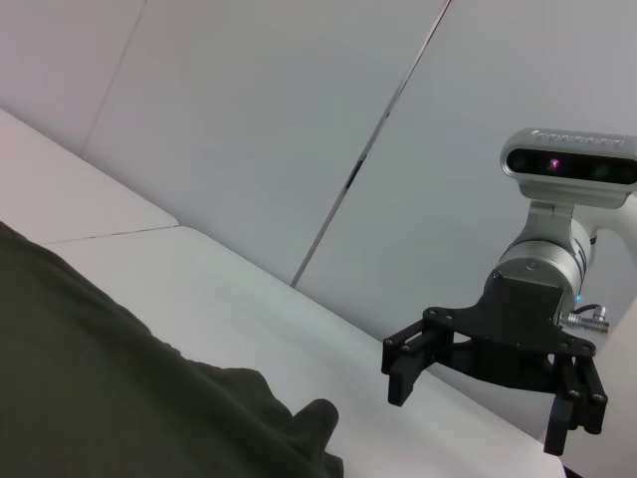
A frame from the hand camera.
Checking: how far is the surface at column 445, row 326 from the point near column 120, row 398 (cm)? Leave out the unit.
Answer: 21.7
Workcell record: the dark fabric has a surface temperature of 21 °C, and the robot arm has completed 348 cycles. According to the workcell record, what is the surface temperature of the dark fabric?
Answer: 21 °C
Can you measure the surface at column 155, row 349 to the surface at column 366, row 317 (cm)? Leave out the unit.
Answer: 37.3
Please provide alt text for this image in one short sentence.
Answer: A robot arm with a black gripper and a mounted camera is positioned near dark green fabric on a white surface.
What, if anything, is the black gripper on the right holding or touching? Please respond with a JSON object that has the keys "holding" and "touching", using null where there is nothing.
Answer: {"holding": null, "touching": null}
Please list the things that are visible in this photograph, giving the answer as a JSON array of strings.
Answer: ["robot arm", "black gripper", "camera module", "dark green fabric", "white table", "pale grey wall panels"]
